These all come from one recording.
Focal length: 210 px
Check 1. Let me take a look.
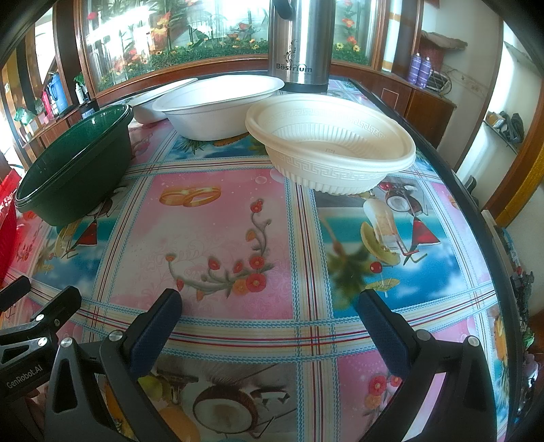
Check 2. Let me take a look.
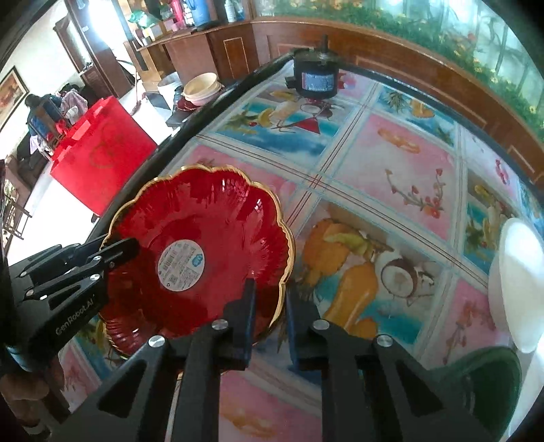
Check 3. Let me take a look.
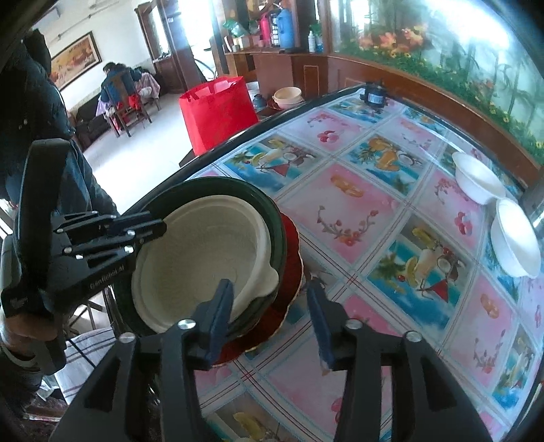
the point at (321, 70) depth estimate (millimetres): 1076
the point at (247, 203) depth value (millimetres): 187
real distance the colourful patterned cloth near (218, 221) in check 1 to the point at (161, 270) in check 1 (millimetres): 55
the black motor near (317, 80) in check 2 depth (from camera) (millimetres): 203
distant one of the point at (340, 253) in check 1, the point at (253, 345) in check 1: point at (340, 253) in check 1
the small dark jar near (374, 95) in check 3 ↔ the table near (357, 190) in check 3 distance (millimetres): 337
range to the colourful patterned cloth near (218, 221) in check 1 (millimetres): 153
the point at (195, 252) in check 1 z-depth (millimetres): 137
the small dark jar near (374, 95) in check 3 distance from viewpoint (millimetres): 398
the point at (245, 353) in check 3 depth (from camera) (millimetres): 180
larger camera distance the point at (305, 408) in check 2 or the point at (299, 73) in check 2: point at (299, 73) in check 2
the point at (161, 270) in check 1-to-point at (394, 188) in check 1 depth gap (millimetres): 52
